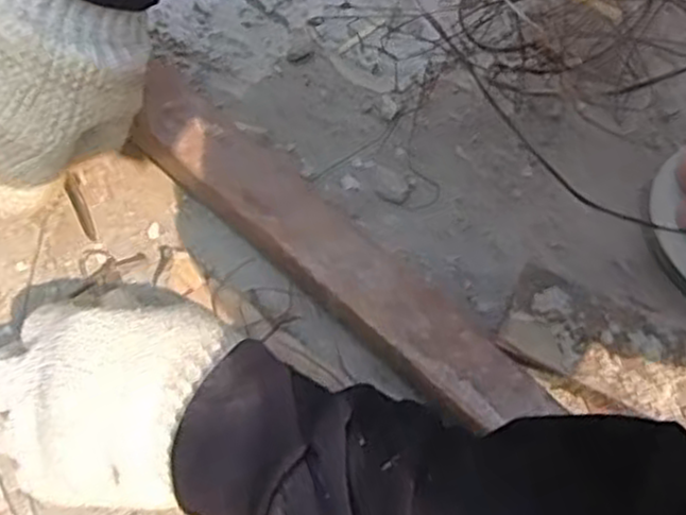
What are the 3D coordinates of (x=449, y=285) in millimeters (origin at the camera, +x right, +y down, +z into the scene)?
(56, 14, 426)

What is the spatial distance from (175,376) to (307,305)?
0.284ft

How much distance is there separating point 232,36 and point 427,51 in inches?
4.40

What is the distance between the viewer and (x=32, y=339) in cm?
37.4

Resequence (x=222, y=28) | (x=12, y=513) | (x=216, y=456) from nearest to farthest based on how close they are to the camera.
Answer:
1. (x=216, y=456)
2. (x=12, y=513)
3. (x=222, y=28)

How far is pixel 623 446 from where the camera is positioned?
0.241 metres

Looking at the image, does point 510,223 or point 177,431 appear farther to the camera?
point 510,223

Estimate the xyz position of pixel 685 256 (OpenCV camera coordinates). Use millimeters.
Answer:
(174, -1, 408)

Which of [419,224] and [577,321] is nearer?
[577,321]

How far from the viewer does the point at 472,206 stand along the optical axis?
434 mm

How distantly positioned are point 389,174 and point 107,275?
0.155m

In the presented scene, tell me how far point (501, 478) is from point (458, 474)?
1.7 centimetres

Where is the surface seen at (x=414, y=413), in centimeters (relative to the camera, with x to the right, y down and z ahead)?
(2.7, 5.7, 31.0)

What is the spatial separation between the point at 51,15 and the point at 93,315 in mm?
124

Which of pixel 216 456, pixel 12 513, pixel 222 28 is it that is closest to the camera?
pixel 216 456

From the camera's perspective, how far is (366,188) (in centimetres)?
44.0

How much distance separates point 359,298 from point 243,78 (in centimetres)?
15.3

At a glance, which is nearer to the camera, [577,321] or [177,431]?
[177,431]

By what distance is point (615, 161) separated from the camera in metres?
0.438

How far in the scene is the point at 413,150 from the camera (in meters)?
0.443

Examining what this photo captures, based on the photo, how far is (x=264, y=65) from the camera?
18.02 inches

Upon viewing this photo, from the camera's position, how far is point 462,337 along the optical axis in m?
0.384

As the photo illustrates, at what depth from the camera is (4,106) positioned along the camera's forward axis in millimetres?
335
